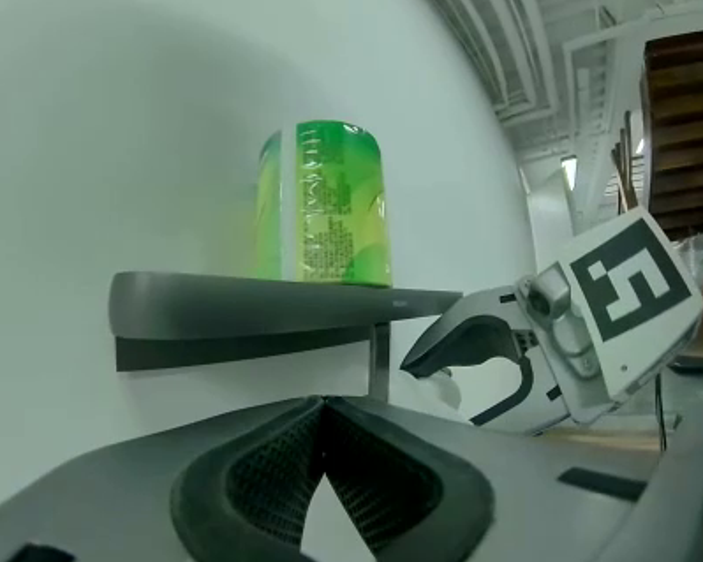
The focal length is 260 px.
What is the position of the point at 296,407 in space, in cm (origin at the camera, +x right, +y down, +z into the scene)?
(-2.1, 5.0, 9.9)

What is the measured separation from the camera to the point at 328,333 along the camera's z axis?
0.251 meters

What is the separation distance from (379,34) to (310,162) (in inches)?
20.21

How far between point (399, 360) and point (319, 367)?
0.142 meters

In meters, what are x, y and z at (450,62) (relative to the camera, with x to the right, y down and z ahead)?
(0.431, -0.894, 0.885)

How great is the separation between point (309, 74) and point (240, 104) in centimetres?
12.0

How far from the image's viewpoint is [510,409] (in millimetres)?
155

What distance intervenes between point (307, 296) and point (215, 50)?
0.243m

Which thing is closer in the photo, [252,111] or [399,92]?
[252,111]

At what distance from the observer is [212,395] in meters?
0.164

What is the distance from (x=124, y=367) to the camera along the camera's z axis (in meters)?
0.121

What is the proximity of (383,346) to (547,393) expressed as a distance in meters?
0.110

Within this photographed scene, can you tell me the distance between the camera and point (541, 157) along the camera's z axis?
283.6cm

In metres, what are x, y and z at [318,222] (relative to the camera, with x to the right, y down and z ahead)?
(-0.018, -0.031, 0.139)

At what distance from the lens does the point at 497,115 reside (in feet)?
6.495

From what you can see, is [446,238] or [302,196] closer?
[302,196]

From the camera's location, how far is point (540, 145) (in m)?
2.709

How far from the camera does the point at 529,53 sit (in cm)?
129.3

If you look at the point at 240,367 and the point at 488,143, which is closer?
the point at 240,367

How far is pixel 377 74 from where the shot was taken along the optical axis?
38.1 cm

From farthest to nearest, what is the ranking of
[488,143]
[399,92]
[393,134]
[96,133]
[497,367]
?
[488,143], [497,367], [399,92], [393,134], [96,133]

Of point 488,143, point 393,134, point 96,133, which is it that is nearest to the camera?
point 96,133

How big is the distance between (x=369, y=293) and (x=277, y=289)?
0.058 meters
